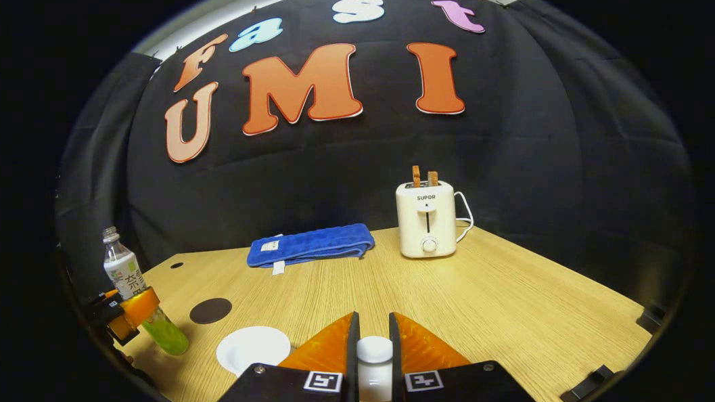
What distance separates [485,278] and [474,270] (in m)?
0.037

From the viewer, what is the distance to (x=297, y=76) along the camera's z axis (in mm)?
547

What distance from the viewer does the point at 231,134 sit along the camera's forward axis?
0.585m

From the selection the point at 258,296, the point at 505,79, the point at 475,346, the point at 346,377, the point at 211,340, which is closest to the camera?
the point at 346,377

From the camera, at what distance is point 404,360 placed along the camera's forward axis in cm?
7.0

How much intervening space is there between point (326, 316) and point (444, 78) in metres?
0.762

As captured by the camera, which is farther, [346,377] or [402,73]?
[402,73]

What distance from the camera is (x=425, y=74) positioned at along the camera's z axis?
54.5 cm

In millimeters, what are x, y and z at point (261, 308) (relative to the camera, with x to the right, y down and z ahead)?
(-164, 195, 291)

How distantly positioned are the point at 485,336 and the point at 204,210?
0.857 metres

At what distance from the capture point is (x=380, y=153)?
24.60 inches

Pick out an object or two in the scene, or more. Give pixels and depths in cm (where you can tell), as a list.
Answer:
- cream toaster (426,218): 40.6 cm
- white teacup lid (375,351): 8.5 cm
- dark round coaster (210,310): 26.8 cm
- water bottle (121,266)
- folded blue towel (310,243): 56.9 cm
- wooden table (511,309): 18.6 cm

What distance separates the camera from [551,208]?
1.606ft

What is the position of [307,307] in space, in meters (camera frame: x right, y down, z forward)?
(-0.081, 0.185, 0.292)

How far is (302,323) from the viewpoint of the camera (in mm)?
245

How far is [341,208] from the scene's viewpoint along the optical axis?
2.194 feet

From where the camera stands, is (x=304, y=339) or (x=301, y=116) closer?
(x=304, y=339)

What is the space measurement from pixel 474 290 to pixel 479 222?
488mm
